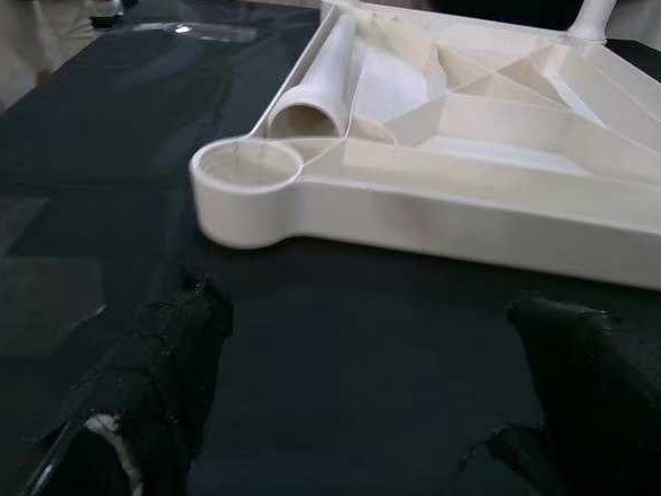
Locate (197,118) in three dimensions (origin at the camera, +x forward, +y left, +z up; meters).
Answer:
(0.352, 0.101, 0.099)

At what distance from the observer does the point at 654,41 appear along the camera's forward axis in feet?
2.348

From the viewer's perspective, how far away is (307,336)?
0.195 m

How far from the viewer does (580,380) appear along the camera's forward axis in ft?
0.252

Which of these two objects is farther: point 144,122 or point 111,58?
point 111,58

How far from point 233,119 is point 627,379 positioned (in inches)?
13.19

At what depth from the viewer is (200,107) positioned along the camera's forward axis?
0.367m

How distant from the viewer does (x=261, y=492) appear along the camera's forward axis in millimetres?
144

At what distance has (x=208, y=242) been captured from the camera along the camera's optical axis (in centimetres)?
23.8

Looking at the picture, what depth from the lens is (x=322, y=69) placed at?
31.2 centimetres

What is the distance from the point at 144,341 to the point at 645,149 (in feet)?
1.061

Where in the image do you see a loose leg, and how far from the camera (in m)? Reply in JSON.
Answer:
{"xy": [316, 80], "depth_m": 0.286}

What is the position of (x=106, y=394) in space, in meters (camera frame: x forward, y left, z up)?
(0.062, 0.030, -0.020)

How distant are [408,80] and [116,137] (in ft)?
0.830

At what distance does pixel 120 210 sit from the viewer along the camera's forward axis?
9.98 inches

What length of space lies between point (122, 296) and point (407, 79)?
12.73 inches

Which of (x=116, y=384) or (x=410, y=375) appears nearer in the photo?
(x=116, y=384)
